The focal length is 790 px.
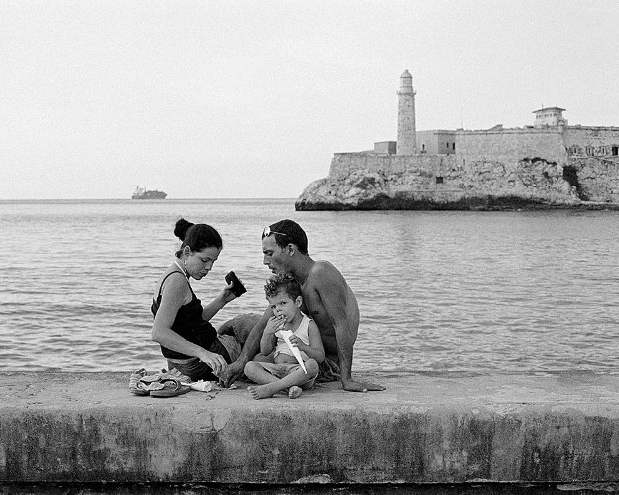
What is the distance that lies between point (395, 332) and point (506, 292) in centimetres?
768

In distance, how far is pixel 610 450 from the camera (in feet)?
12.5

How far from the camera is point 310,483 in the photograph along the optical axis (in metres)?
3.80

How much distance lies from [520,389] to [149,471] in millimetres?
1924

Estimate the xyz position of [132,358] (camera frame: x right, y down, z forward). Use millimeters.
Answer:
(-2461, 1544, 11010)

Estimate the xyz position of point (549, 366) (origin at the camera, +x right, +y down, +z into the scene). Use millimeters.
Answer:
(3317, 1648, 10986)

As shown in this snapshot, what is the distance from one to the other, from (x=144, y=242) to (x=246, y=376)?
39.3 m

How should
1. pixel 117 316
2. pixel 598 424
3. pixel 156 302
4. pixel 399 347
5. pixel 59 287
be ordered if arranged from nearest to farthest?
1. pixel 598 424
2. pixel 156 302
3. pixel 399 347
4. pixel 117 316
5. pixel 59 287

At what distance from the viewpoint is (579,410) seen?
3797mm

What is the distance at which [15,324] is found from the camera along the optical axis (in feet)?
47.0

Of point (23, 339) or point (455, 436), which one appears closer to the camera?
point (455, 436)

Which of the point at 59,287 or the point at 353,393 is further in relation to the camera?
the point at 59,287

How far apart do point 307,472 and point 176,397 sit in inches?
29.8

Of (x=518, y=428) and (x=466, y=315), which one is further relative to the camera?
(x=466, y=315)

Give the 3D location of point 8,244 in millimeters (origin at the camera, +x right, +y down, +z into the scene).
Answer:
(-16272, -160, 42803)

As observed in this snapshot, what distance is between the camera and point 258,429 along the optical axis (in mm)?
3768

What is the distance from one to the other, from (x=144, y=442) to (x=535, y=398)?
1918mm

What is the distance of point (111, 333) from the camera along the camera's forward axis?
1331 centimetres

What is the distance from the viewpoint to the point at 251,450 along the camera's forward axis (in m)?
3.77

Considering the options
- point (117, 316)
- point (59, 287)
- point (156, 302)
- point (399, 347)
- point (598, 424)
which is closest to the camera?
point (598, 424)

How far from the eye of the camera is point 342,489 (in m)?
3.83

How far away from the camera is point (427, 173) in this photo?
7978 cm

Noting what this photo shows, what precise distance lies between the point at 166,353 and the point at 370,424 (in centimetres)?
131
